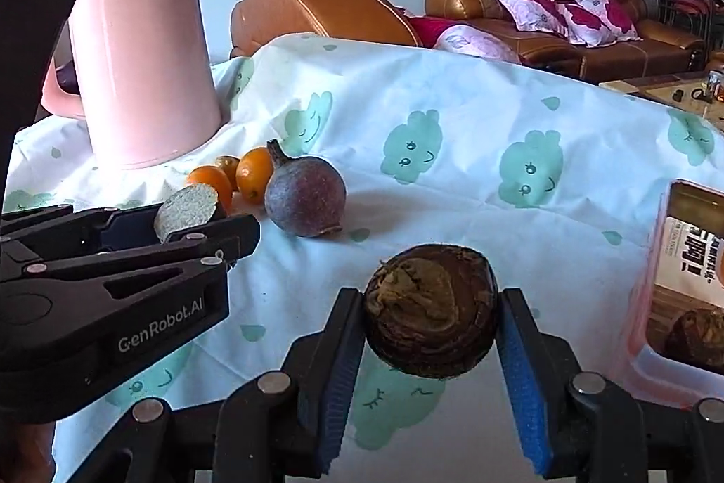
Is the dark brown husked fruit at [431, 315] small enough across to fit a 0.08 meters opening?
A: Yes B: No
A: Yes

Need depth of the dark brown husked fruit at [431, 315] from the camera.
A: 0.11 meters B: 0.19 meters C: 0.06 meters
A: 0.11 meters

